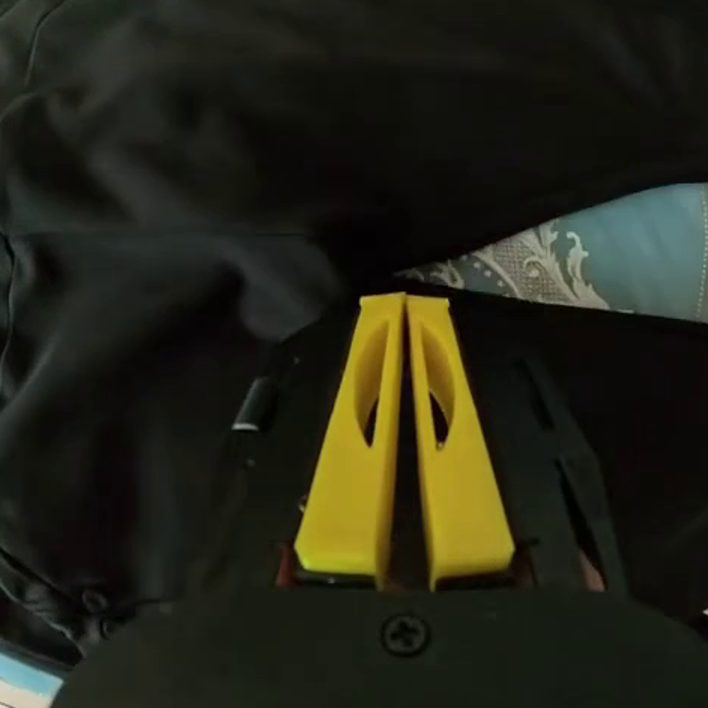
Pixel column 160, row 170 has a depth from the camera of 30.5 cm.
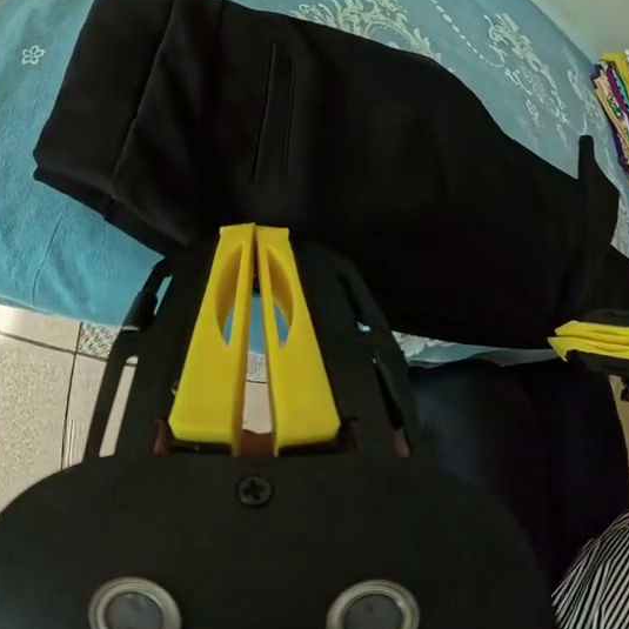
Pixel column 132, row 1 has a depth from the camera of 22.5 cm.
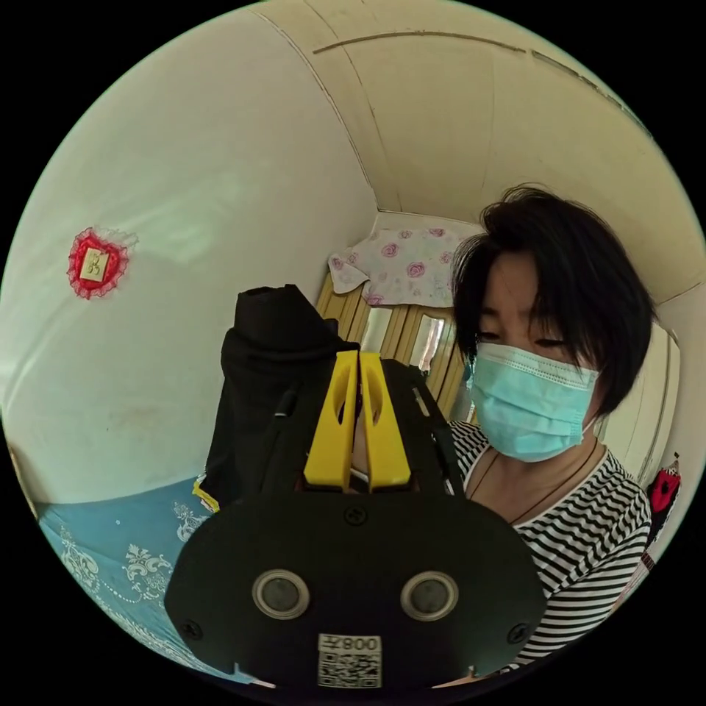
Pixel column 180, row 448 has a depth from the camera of 120.6 cm.
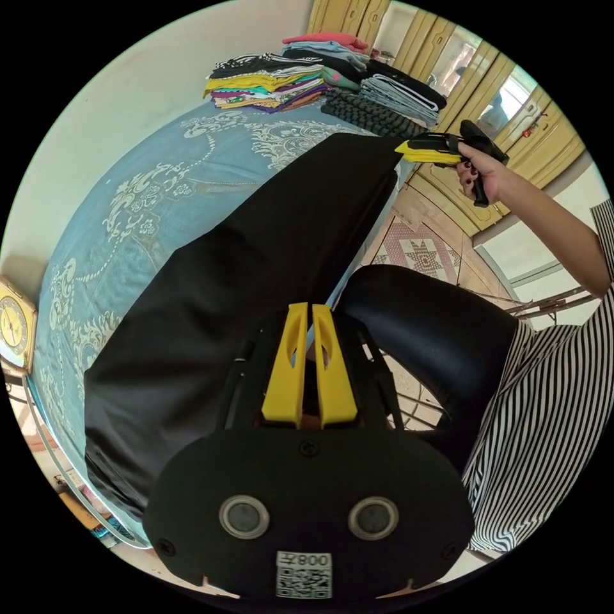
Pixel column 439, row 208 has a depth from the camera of 180.8 cm.
